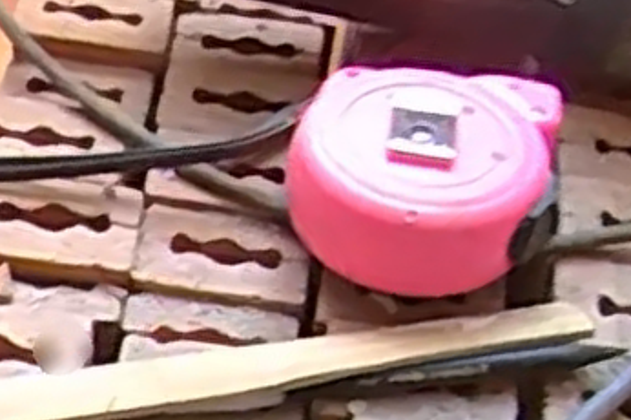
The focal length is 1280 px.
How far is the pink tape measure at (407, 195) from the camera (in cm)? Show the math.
Edges: (284, 180), (556, 180)
True size ≈ 9.2 cm
Apparent size = 556 − 284 = 272 px
Depth = focal length × true size / apparent size = 1280 × 9.2 / 272 = 43.3 cm
